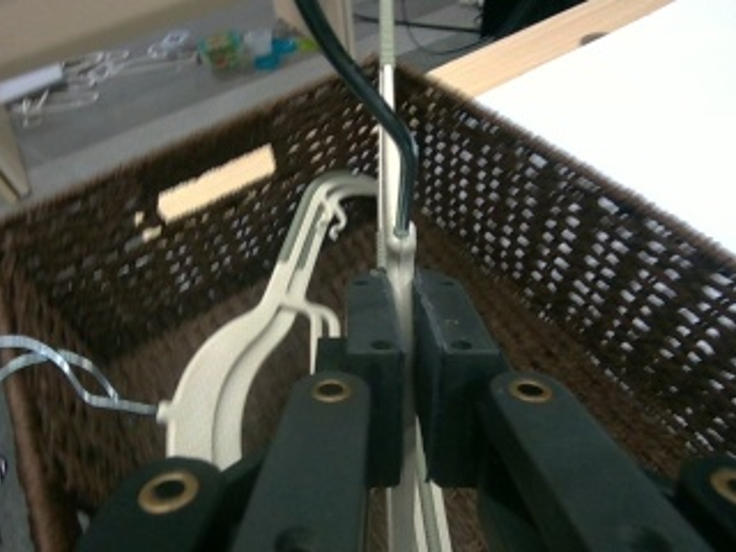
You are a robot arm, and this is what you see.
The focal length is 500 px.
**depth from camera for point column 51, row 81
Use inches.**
75.1

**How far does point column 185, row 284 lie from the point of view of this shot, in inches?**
13.2

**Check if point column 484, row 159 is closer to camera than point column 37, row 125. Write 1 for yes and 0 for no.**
1

